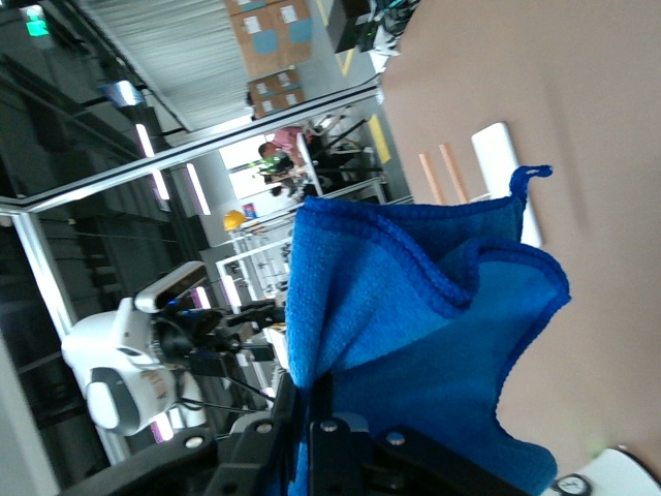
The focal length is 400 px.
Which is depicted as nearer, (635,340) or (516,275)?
(516,275)

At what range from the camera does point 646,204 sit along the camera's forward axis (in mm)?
493

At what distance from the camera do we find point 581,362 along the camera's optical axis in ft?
2.38

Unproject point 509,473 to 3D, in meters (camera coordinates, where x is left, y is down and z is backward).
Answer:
(-0.071, 0.090, -0.158)

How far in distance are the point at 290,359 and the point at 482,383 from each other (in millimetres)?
85

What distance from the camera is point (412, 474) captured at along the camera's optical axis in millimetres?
98

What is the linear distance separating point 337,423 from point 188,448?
0.136 feet

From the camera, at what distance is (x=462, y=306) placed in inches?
5.27

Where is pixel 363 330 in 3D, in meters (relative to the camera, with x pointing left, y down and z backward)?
(-0.011, 0.029, -0.142)

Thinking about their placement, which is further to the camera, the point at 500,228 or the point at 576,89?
the point at 576,89

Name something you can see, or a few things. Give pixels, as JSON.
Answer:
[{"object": "cloth", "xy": [423, 340]}]

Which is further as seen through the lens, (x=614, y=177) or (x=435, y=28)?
(x=435, y=28)

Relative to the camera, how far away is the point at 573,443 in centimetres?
84.4

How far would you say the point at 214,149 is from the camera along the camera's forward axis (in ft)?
3.98

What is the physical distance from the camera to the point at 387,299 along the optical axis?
138mm

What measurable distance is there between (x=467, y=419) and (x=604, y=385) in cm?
68.7

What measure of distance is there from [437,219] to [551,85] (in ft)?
1.81

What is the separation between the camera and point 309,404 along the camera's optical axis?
0.14m
